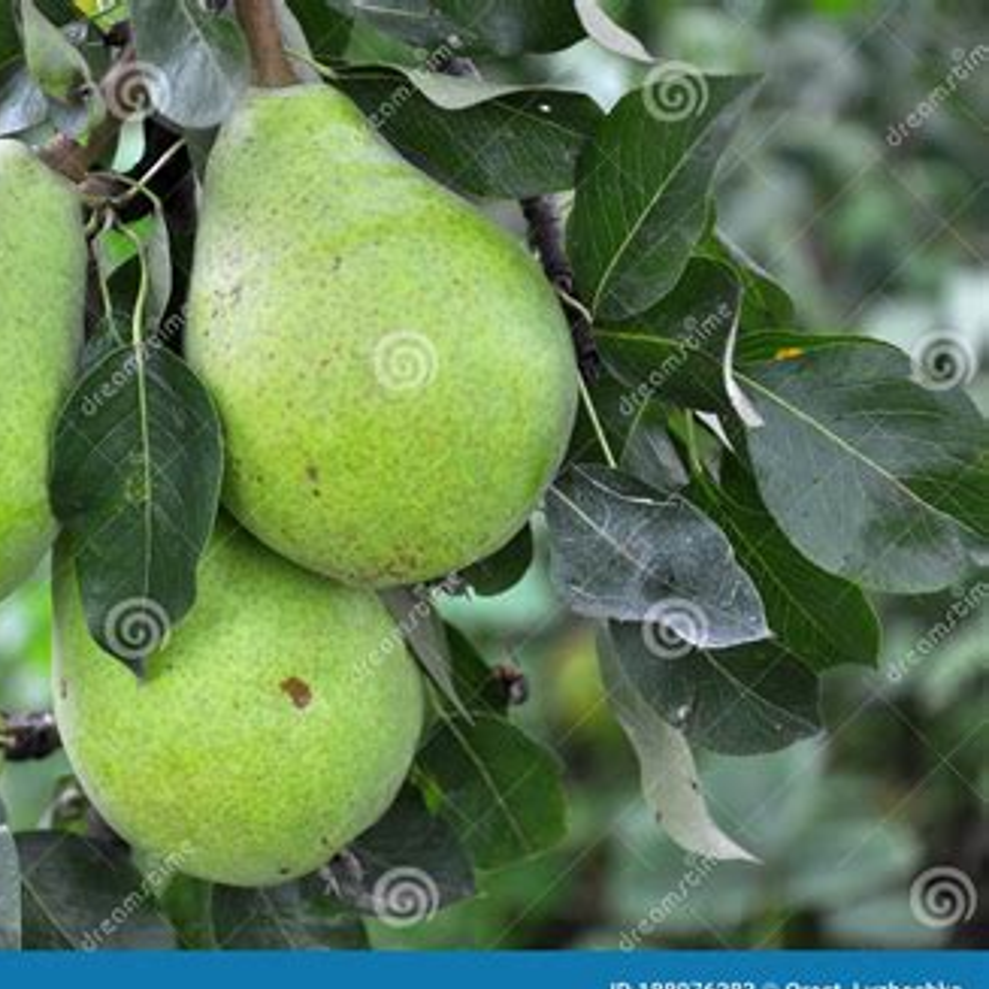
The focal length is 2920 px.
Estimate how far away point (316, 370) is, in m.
0.57
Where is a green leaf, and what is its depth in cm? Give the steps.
Position in the image: (137, 494)
Edge pixels: (131, 666), (140, 346)
Size in pixels = sqrt((140 - 131)**2 + (666 - 346)**2) = 320 px
True size ~ 6.4 cm
Depth = focal length * true size / size in pixels = 2920 * 6.4 / 320 = 58.4 cm
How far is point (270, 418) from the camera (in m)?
0.58
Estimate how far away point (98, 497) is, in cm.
58.9
